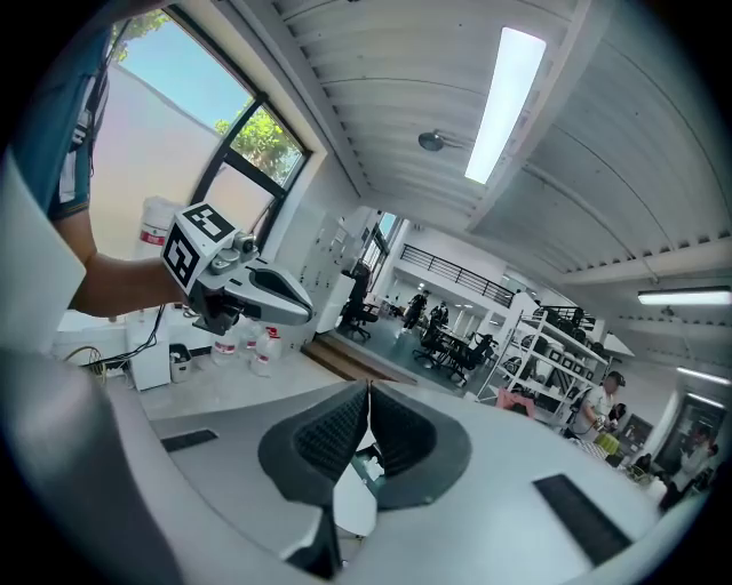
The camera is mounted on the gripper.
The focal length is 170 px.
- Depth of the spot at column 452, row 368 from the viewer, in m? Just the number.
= 4.51
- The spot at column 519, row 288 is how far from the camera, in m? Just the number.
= 8.63
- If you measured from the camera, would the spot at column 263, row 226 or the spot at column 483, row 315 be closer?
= spot at column 263, row 226
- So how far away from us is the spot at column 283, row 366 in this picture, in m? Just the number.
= 2.64
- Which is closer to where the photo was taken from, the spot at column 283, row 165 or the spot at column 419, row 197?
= spot at column 283, row 165
